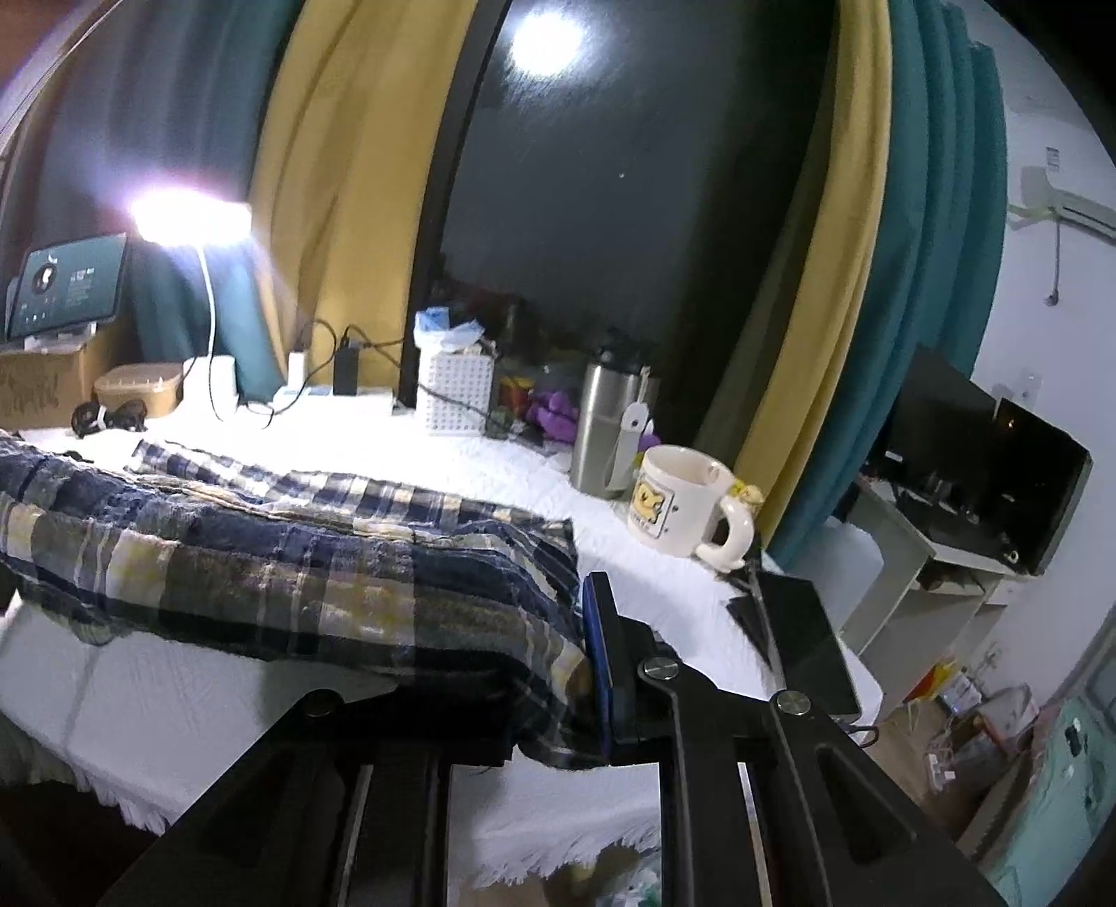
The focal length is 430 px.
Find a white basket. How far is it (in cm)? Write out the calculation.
Position in the image: (459, 376)
Edges: (417, 391), (490, 395)
Apparent size = √((490 − 417)² + (395 − 391)²) = 73 px
Physical size ≈ 10.0 cm
Distance from the camera = focal length × physical size / apparent size = 430 × 10.0 / 73 = 58.9 cm
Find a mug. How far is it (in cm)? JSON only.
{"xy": [680, 499], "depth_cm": 39.2}
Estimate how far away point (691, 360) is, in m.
0.750
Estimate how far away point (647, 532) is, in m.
0.420
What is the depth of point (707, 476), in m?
0.453
